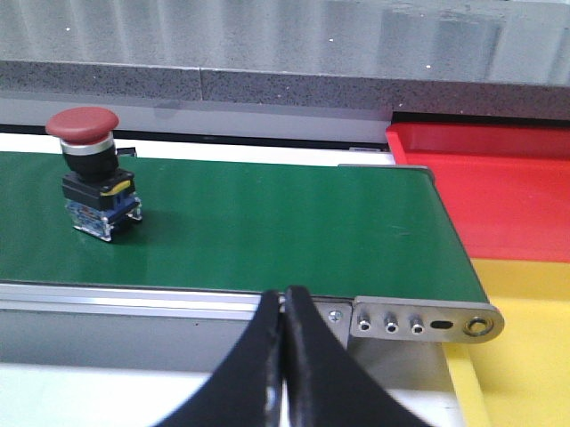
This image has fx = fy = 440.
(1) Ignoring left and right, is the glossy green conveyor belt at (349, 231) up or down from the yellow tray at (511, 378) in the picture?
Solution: up
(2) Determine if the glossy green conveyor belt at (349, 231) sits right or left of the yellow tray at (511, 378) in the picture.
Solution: left
